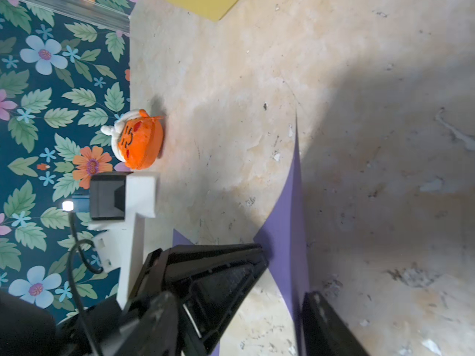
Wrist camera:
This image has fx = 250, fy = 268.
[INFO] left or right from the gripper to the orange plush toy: Left
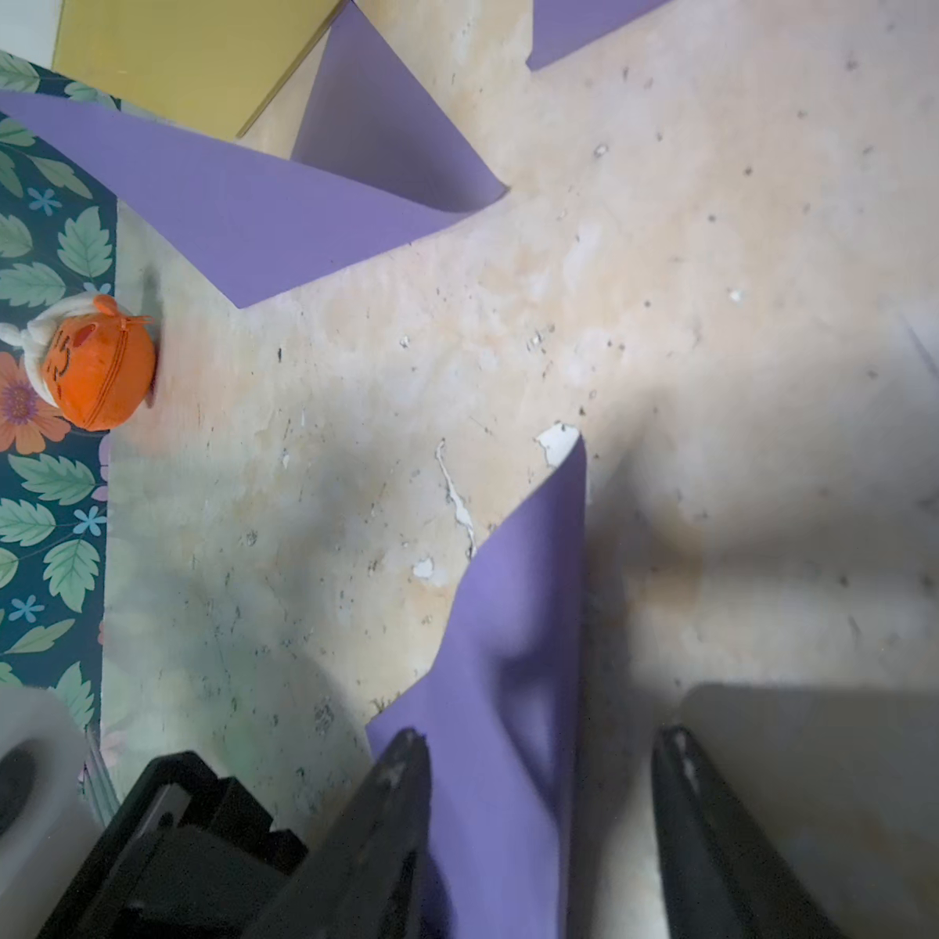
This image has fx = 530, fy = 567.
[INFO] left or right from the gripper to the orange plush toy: Left
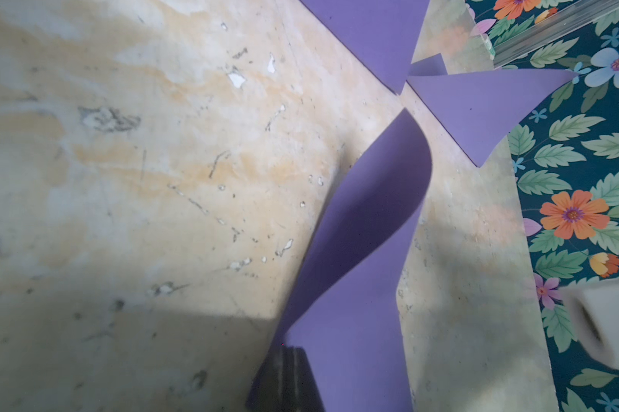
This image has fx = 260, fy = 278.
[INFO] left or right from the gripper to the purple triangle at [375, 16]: Right
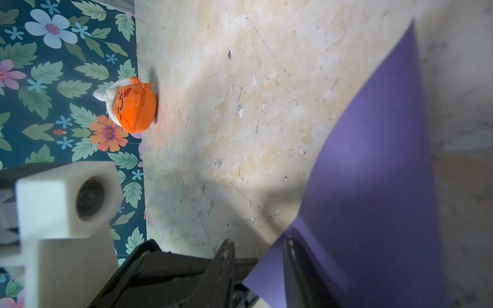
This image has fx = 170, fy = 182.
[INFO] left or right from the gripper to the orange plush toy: Left
